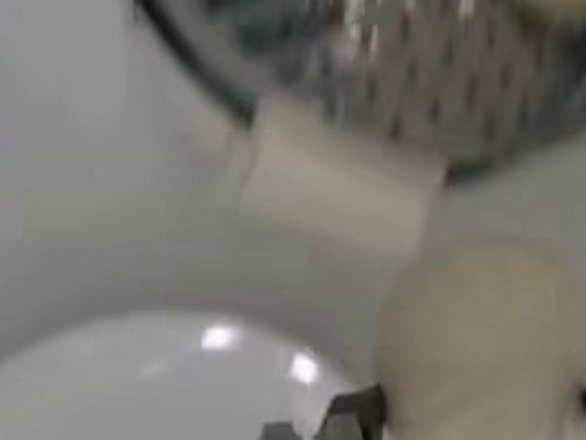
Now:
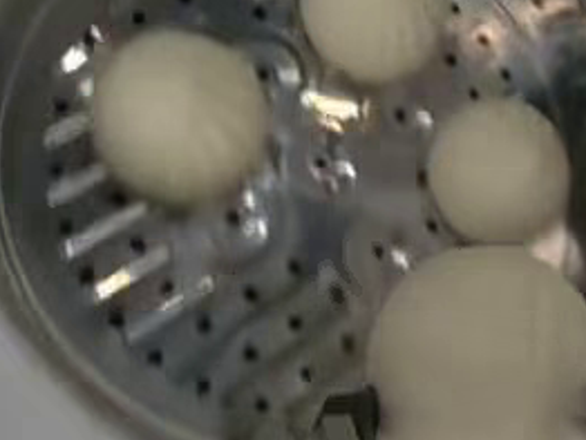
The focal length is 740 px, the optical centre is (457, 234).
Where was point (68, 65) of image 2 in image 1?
out of view
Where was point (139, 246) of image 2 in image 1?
out of view
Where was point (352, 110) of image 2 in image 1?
out of view
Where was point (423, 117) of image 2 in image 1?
out of view
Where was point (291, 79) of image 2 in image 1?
out of view
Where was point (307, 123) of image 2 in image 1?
out of view
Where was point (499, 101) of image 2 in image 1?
out of view
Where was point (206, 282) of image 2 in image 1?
out of view
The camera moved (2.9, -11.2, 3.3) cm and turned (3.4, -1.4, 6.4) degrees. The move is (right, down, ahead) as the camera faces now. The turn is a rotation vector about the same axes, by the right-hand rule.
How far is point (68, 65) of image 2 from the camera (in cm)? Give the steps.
Match in image 1: out of view, so can't triangulate
Depth by eye ≈ 33.0 cm
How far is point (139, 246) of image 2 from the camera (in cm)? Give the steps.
Match in image 1: out of view, so can't triangulate
Depth by eye ≈ 33.0 cm
